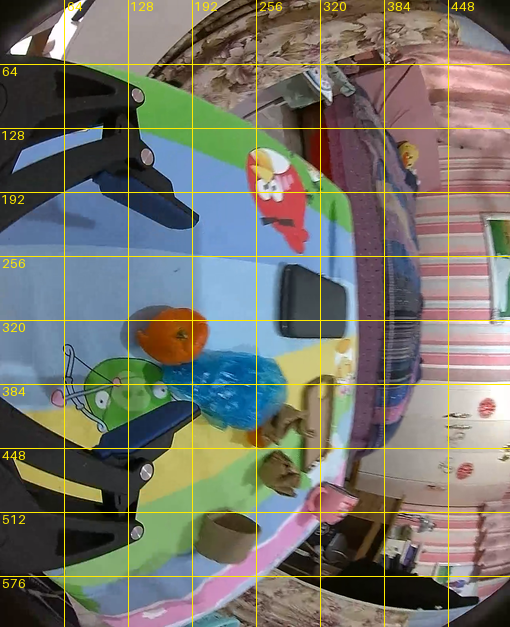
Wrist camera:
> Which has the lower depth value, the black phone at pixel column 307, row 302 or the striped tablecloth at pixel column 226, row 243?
striped tablecloth
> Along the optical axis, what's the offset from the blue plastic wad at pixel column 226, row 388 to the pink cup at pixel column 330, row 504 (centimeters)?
15.9
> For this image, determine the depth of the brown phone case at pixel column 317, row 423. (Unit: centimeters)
32.6
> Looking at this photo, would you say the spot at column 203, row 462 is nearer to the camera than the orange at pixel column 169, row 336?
No.
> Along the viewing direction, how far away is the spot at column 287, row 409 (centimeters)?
21.4
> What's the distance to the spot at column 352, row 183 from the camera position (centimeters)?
102.0
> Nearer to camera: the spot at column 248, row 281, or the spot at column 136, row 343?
spot at column 136, row 343
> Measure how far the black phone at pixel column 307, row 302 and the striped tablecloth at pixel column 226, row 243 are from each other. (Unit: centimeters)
11.9
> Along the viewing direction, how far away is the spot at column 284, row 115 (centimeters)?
116.6
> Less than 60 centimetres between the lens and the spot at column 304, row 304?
Yes.
